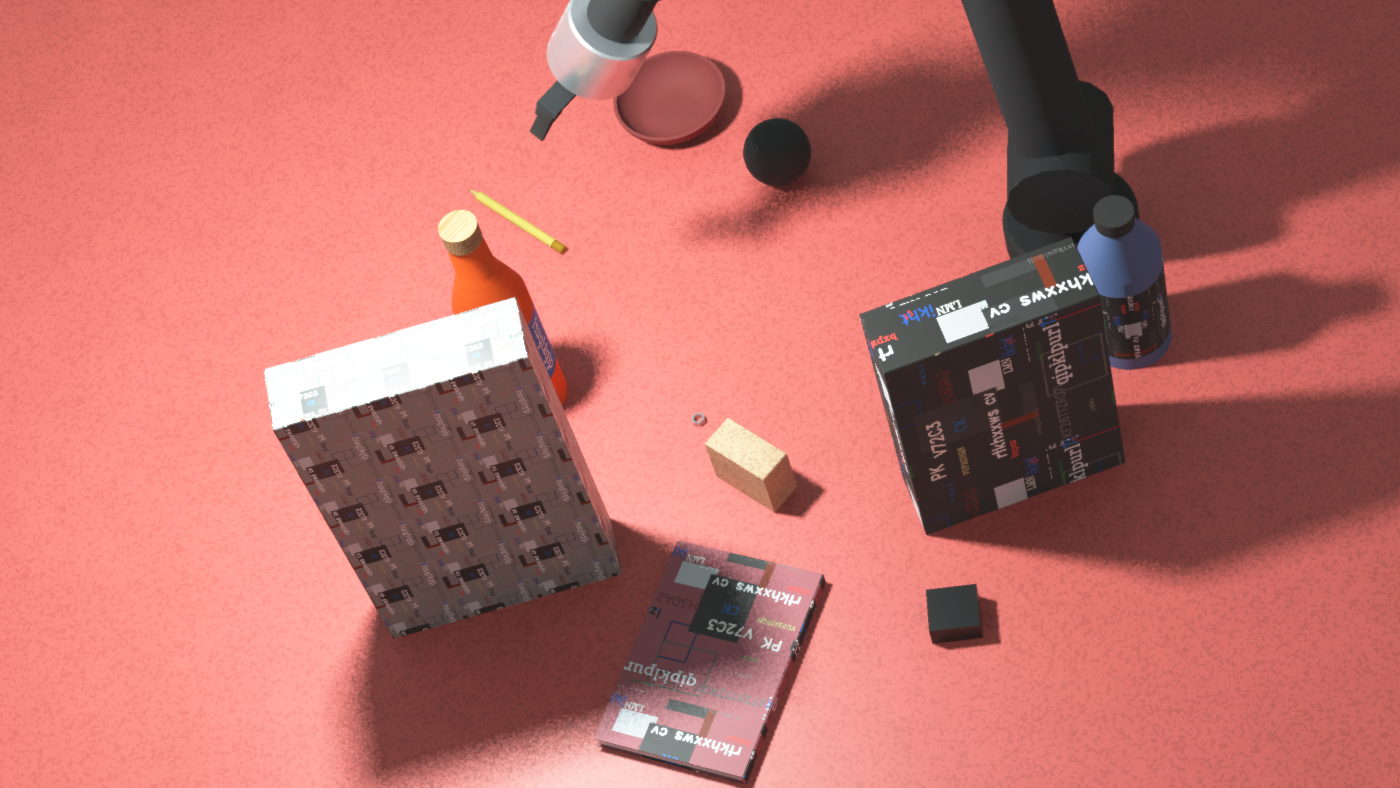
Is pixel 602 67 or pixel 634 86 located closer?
pixel 602 67

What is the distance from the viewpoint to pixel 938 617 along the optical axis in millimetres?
2244

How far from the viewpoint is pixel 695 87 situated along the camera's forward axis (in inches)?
102.00

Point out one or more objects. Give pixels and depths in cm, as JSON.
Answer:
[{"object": "bottle", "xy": [1128, 283], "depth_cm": 225.9}]

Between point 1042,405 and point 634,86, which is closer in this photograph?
point 1042,405

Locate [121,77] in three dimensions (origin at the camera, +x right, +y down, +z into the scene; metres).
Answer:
(-0.525, -0.287, 2.739)

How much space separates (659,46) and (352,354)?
614 millimetres

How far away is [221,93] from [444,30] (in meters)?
0.208

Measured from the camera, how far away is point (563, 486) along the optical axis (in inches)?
87.76

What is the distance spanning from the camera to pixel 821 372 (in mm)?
2409

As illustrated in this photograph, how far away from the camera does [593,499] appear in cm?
227.9

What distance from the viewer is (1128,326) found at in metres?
2.304

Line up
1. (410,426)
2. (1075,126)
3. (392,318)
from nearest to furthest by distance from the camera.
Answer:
(410,426)
(1075,126)
(392,318)

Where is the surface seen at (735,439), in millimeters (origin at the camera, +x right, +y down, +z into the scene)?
(27, 35, 2330)

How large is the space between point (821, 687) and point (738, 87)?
59.0 cm

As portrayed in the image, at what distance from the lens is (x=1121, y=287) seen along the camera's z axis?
2.262 meters

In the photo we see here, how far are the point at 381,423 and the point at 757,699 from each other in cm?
35.8

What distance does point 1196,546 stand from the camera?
225.6 centimetres
